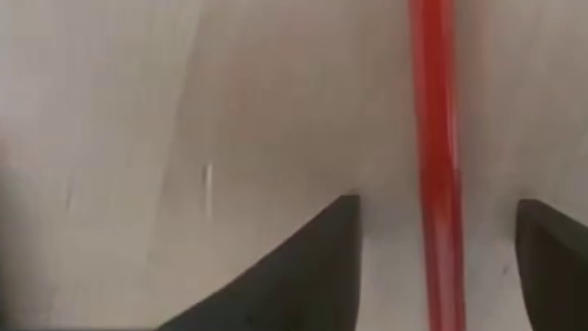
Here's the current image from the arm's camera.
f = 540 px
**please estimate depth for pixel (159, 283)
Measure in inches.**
4.7 inches

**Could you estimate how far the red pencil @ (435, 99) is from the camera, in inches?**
3.7 inches

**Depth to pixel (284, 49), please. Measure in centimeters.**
9.6 centimeters

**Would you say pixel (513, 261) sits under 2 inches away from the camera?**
no

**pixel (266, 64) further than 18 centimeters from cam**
no

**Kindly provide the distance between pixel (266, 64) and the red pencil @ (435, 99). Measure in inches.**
1.2 inches

